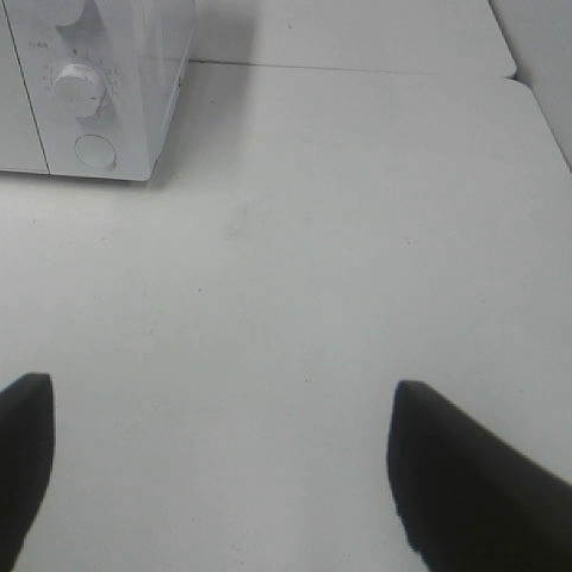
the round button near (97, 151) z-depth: 51.4 cm.
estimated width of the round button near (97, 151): 3.3 cm.
